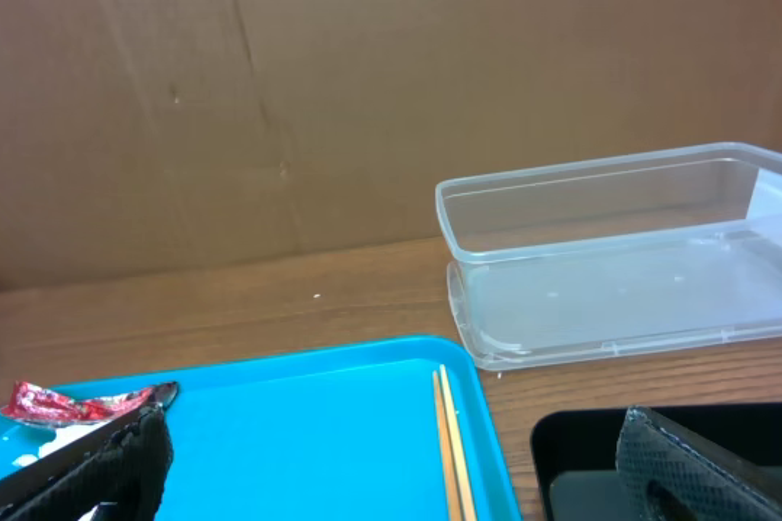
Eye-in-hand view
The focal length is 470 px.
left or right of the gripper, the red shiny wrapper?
Left.
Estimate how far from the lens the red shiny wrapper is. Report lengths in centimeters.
Approximately 36.7cm.
